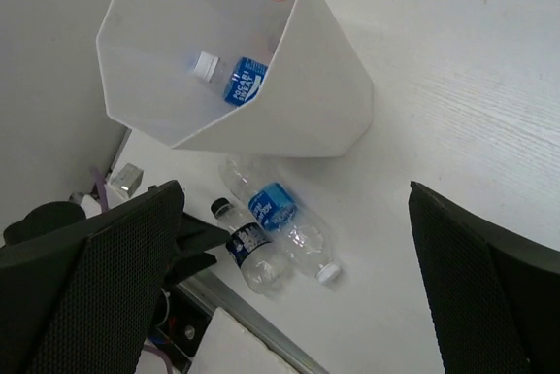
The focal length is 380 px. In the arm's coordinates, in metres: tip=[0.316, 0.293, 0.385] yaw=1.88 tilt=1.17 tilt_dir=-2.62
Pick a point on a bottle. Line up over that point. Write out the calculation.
Bottle: at (264, 267)
Going straight down, the gripper lands at: (439, 224)
Error right in the picture ~ -0.234 m
Error up in the picture ~ -0.060 m
Picture right, in the arm's axes = (cos(yaw), sin(yaw)) = (cos(1.88), sin(1.88)) = (-0.304, 0.953)
Picture up, in the arm's axes = (-sin(yaw), cos(yaw)) = (-0.953, -0.304)
Move = error right * picture right + error up * picture up = -0.234 * (-0.304, 0.953) + (-0.060) * (-0.953, -0.304) = (0.128, -0.205) m
New position = tip + move = (0.316, 0.293) + (0.128, -0.205) = (0.444, 0.088) m
Length of the move = sqrt(0.128**2 + (-0.205)**2) = 0.242 m
Lined up before moving (within 0.02 m)? 0.242 >= 0.02, so no
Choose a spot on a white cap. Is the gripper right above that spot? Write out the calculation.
White cap: at (331, 270)
Going straight down, the gripper lands at: (439, 224)
Error right in the picture ~ -0.128 m
Error up in the picture ~ -0.058 m
Picture right, in the arm's axes = (cos(yaw), sin(yaw)) = (cos(1.88), sin(1.88)) = (-0.304, 0.953)
Picture up, in the arm's axes = (-sin(yaw), cos(yaw)) = (-0.953, -0.304)
Move = error right * picture right + error up * picture up = -0.128 * (-0.304, 0.953) + (-0.058) * (-0.953, -0.304) = (0.094, -0.104) m
New position = tip + move = (0.316, 0.293) + (0.094, -0.104) = (0.410, 0.189) m
Length of the move = sqrt(0.094**2 + (-0.104)**2) = 0.140 m
Lined up (within 0.02 m)? 0.140 >= 0.02, so no
